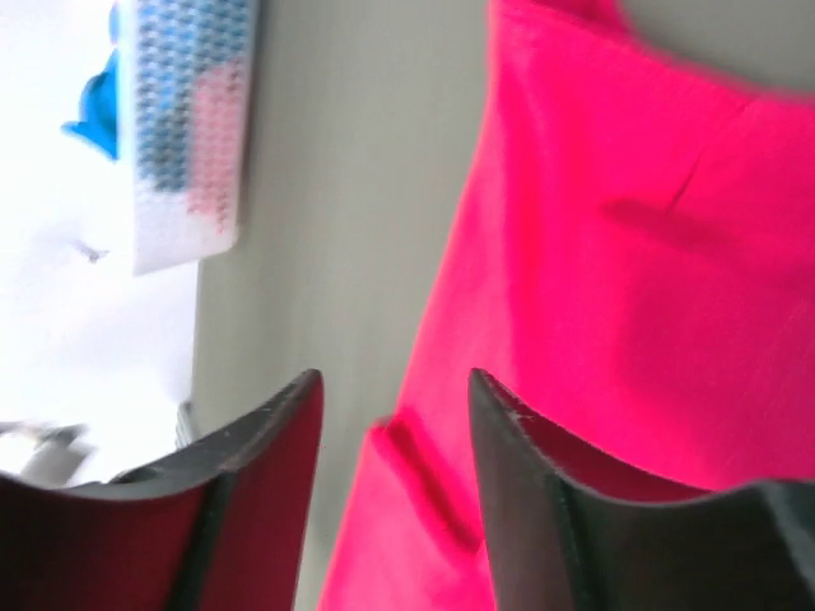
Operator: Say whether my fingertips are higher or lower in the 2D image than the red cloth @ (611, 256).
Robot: lower
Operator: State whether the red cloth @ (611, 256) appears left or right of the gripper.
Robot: right
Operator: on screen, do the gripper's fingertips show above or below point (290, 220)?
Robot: below
